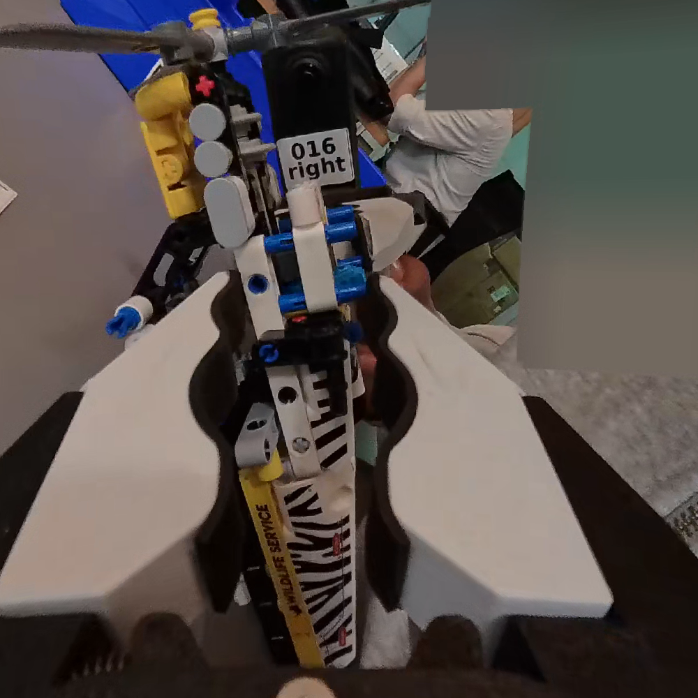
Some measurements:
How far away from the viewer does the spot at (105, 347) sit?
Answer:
243 millimetres
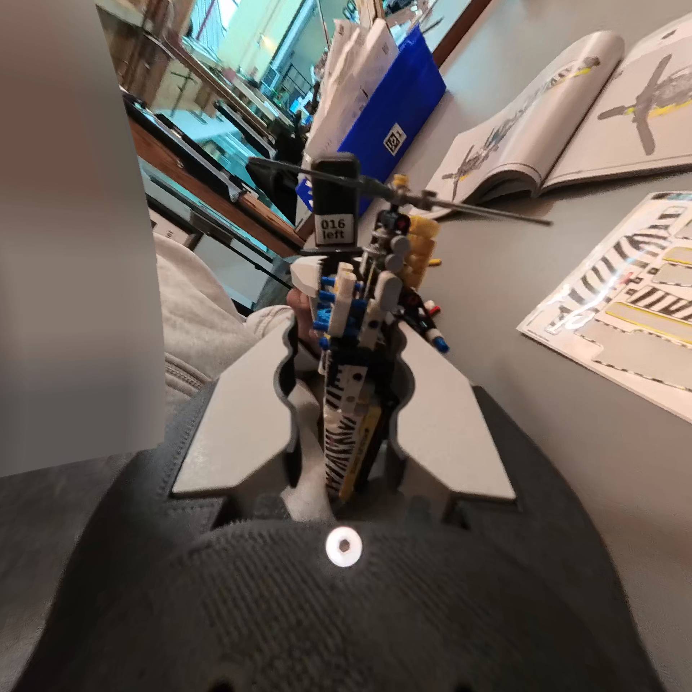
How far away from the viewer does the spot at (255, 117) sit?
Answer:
4782 millimetres
